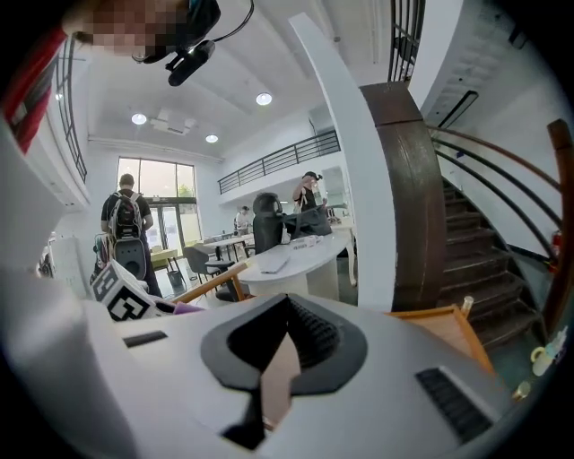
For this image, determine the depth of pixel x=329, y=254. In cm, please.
Roughly 59.7 cm from the viewpoint.
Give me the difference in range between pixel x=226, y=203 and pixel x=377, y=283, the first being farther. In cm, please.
I'd say 580.2 cm.
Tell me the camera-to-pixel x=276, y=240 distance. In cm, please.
I'd estimate 102.4 cm.
